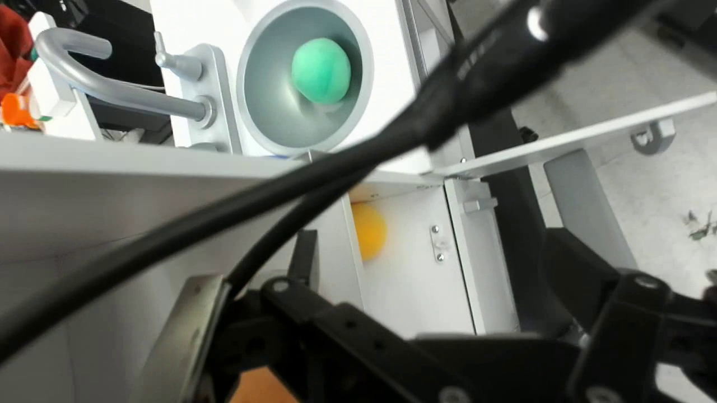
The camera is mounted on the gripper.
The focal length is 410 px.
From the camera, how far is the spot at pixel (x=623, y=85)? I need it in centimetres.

106.1

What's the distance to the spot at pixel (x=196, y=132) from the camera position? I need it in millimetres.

460

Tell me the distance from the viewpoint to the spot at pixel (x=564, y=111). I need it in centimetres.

112.2

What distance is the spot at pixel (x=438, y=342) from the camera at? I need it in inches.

3.8

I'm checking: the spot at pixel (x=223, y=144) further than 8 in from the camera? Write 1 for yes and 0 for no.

1

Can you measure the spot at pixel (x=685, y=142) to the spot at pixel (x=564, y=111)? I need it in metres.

0.284

